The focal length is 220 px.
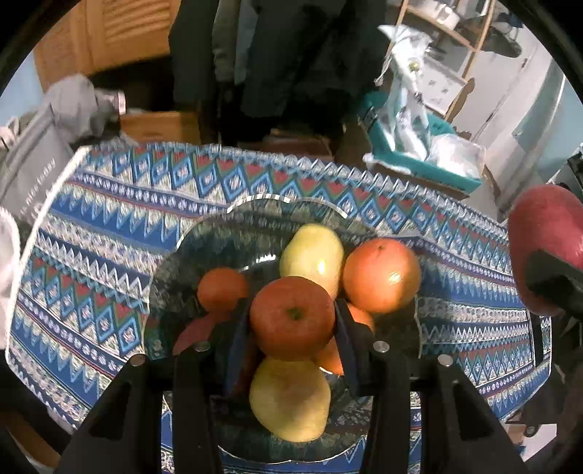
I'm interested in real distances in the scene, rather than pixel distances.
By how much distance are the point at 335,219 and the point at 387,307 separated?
101mm

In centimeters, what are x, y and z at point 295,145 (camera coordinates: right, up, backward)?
(1.8, 32.0, -65.8)

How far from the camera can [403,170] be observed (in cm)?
41.5

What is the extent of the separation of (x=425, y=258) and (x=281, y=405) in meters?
0.229

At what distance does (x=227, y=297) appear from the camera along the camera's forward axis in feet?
0.579

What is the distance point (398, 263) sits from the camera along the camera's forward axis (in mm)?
160

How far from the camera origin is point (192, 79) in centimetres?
35.7

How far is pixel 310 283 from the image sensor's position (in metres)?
0.111

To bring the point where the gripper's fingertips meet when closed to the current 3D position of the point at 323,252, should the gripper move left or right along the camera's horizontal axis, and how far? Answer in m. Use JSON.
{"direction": "right", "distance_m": 0.029}

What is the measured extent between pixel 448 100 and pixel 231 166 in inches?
29.23

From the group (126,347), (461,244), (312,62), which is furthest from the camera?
(312,62)

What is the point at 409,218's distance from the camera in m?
0.267

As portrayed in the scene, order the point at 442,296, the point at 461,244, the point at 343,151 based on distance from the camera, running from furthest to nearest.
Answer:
1. the point at 343,151
2. the point at 461,244
3. the point at 442,296

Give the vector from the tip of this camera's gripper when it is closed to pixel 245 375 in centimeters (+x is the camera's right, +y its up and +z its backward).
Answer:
(-3.3, -6.1, -1.3)

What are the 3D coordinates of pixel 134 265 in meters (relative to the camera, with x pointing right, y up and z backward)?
(-0.179, -0.022, -0.211)

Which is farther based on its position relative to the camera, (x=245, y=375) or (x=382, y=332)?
(x=382, y=332)

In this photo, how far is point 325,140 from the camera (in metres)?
0.651

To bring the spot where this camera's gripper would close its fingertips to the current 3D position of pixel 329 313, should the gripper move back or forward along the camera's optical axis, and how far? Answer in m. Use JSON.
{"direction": "back", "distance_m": 0.028}

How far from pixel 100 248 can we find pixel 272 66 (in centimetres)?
41.0

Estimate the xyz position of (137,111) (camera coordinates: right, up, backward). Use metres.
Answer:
(-0.532, 0.470, -0.534)

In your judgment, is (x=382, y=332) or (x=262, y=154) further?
(x=262, y=154)

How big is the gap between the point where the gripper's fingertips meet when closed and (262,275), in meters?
0.105

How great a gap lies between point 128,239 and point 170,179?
9.2cm

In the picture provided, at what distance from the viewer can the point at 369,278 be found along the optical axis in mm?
160

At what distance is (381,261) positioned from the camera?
0.527 feet

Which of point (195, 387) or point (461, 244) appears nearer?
point (195, 387)

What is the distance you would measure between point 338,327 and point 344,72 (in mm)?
526
